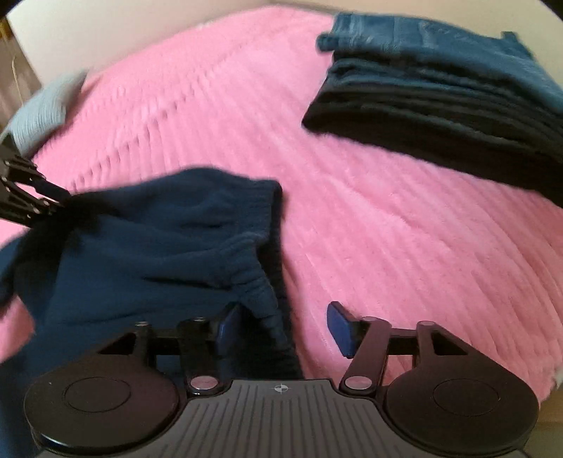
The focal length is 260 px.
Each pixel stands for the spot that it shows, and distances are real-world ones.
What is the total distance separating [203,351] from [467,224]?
7.99 inches

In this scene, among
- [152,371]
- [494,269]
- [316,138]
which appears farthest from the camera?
[316,138]

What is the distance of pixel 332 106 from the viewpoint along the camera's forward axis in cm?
22.8

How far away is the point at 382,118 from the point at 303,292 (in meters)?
0.174

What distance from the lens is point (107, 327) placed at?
15.1 centimetres

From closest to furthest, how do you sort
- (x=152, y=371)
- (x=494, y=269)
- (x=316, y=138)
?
(x=152, y=371)
(x=494, y=269)
(x=316, y=138)

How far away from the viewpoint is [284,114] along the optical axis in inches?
11.78

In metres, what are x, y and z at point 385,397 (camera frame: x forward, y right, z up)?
(0.053, 0.024, -0.037)

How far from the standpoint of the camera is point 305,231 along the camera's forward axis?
0.649ft

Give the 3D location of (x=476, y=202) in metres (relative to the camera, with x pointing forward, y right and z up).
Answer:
(0.180, 0.164, 0.037)

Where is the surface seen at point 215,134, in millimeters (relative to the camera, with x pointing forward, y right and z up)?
(306, -88, 141)

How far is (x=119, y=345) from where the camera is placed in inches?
2.86

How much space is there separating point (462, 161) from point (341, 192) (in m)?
0.123

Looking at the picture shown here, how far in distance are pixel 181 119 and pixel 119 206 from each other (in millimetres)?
216

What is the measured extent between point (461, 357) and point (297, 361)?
9.7 cm

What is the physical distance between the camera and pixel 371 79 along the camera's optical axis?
0.189 m

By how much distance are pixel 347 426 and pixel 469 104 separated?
241 millimetres

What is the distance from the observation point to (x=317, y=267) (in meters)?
0.183

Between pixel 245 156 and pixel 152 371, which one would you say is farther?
pixel 245 156

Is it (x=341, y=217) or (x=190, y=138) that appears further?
(x=190, y=138)

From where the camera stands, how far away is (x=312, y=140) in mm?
254

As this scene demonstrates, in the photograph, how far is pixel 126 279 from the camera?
170mm

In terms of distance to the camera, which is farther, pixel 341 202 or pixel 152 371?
pixel 341 202
